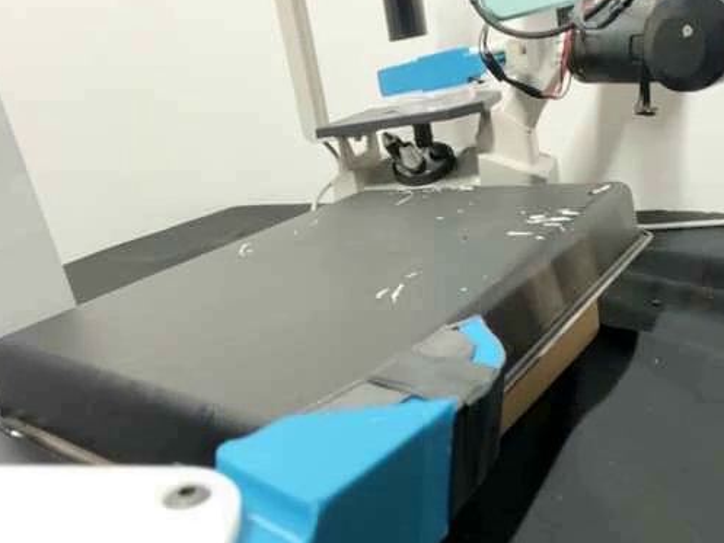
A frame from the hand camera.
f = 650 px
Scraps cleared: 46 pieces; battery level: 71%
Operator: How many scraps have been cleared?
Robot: 46 pieces
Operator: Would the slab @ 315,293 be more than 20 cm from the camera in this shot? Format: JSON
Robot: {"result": true}
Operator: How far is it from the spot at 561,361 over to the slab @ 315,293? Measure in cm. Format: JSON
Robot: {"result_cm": 17.9}
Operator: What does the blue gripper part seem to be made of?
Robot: It seems to be made of plastic.
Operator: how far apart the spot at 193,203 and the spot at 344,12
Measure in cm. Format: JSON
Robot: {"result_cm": 47.5}
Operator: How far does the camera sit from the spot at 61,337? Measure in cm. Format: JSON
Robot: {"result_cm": 34.8}
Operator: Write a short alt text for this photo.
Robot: A robot gripper beside a dark, upturned tray scattered with small white scraps, with lab-style equipment behind.
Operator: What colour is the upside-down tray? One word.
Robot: Black
